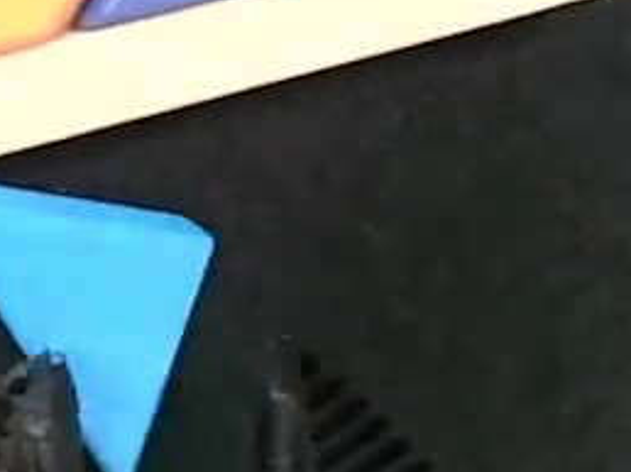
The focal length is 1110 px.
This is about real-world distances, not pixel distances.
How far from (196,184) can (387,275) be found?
3.0 cm

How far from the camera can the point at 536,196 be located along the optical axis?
5.97 inches

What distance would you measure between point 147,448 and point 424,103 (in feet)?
0.186

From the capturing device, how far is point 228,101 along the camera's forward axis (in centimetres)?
13.1

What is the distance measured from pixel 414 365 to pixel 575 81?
0.043 m

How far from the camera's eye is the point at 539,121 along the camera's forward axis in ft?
0.484

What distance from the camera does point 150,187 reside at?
5.16 inches

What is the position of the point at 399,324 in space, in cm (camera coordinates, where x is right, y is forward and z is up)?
(1.1, 15.1, -1.2)

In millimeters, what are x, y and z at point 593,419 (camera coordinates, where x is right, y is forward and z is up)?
(40, 170, -27)

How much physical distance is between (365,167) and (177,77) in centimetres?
3.1

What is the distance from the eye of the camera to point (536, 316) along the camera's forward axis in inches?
6.26

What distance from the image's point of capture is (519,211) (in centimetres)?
15.1

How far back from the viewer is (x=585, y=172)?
15.3 centimetres

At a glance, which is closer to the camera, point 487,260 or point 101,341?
point 101,341

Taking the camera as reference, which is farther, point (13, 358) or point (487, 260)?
point (487, 260)

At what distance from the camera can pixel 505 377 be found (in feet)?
0.529

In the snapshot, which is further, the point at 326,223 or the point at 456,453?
the point at 456,453

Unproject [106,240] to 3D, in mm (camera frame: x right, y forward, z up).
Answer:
(-24, 124, -1)

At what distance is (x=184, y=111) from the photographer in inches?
5.08

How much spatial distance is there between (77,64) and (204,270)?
0.111 feet

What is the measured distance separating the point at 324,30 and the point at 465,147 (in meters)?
0.030
